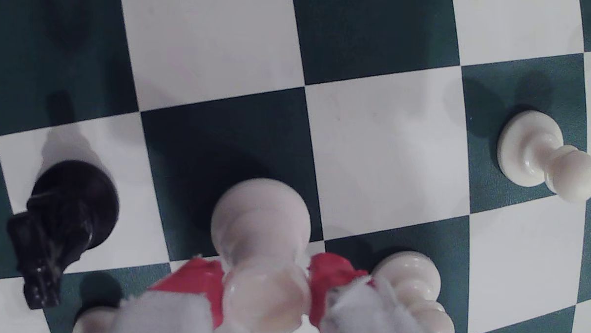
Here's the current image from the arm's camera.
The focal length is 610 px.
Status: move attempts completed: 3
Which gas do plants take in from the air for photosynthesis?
Carbon dioxide

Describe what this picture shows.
A gripper with red and white fingertips is around a white chess piece on a green and white chessboard, with other black and white pieces nearby.

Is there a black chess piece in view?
Yes, there is a black chess piece on the left.

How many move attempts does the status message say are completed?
3 attempts

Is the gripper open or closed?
The gripper's fingers are apart, with a white chess piece between them.

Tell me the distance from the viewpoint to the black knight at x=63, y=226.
11.7 centimeters

